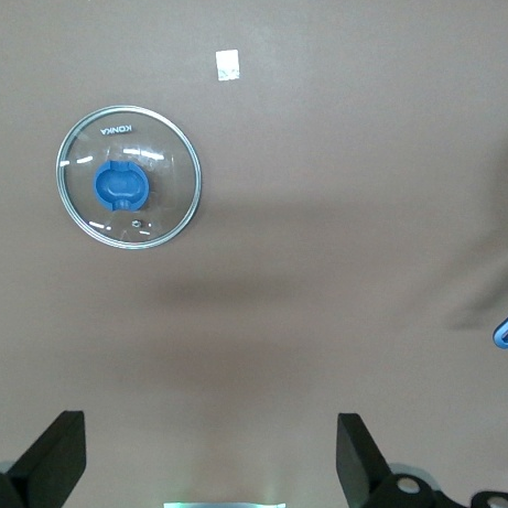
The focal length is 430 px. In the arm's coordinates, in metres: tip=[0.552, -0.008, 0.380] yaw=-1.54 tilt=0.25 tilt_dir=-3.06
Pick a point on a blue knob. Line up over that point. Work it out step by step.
Blue knob: at (120, 183)
Where the gripper would land: (226, 206)
Offset right in the picture ≈ -0.121 m
Offset up in the picture ≈ 0.036 m
Picture right, in the arm's axes = (cos(yaw), sin(yaw)) = (cos(-1.54), sin(-1.54)) = (0.031, -1.000)
Picture up, in the arm's axes = (-sin(yaw), cos(yaw)) = (1.000, 0.031)
Move = offset right · picture right + offset up · picture up = -0.121 · (0.031, -1.000) + 0.036 · (1.000, 0.031) = (0.032, 0.122) m
Goal = tip + move = (0.552, -0.008) + (0.032, 0.122) = (0.584, 0.114) m
Length of the move = √(0.032² + 0.122²) = 0.126 m
Lined up before the move (within 0.02 m)? 0.126 ≥ 0.02, so no
